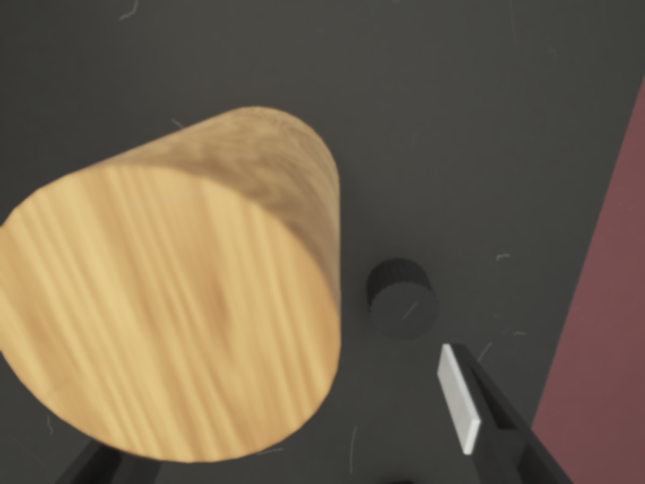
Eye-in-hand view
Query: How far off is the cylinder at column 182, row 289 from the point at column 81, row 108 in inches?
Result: ~3.1 in
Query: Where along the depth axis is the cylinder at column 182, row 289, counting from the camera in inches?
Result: ~1.7 in
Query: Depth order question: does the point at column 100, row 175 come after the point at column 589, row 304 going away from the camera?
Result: No
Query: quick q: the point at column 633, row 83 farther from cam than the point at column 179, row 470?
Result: No
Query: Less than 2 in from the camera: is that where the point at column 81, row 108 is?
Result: No
